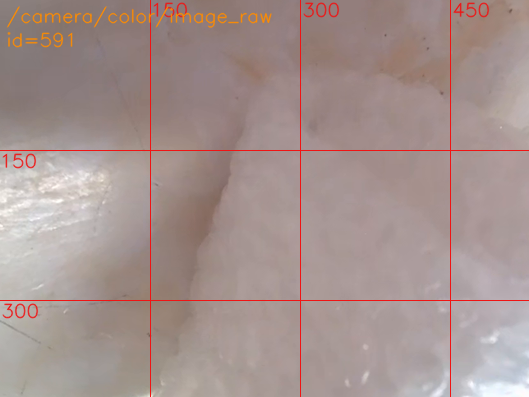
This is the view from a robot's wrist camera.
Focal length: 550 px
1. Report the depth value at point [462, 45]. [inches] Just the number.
6.0
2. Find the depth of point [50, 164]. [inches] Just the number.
4.9
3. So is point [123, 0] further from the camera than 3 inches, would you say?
yes
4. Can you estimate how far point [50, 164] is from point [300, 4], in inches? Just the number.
2.6
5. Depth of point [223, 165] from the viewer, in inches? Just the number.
5.6
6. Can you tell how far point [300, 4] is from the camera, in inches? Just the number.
5.1
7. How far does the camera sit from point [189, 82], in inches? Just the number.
5.1
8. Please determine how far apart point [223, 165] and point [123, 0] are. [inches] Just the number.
1.7
